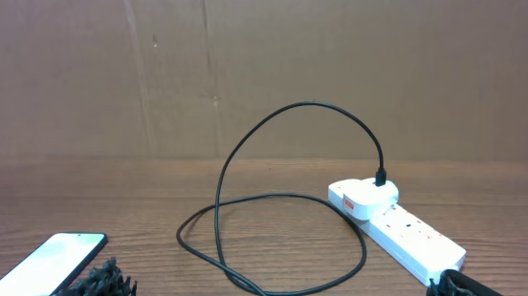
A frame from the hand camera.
**Question:** Would the socket near x=405, y=234 remain out ahead of the end effector after it moves 94 millimetres forward? (yes/no)
**Answer:** Yes.

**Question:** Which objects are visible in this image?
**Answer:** A white power strip, a white plug or adapter, a black cable and a flat white phone-like object are visible.

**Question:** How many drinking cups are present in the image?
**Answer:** There are no drinking cups in the image.

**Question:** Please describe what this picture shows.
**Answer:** The picture shows a brown wooden surface before a beige backdrop, with a looping black cable attached to a white plug on a white power strip, a flat white rectangular object at the left, and dark gripper tips at the lower edge.

**Question:** What is the projected distance from the fingertips to the phone near x=41, y=267 along the approach direction? Don't use digits.
**Answer:** One hundred ninety-nine millimetres.

**Question:** Left of the end effector or right of it, where's the phone near x=41, y=267?
**Answer:** Left.

**Question:** Should the hand be moved left or right to match up with the socket near x=405, y=234?
**Answer:** Right.

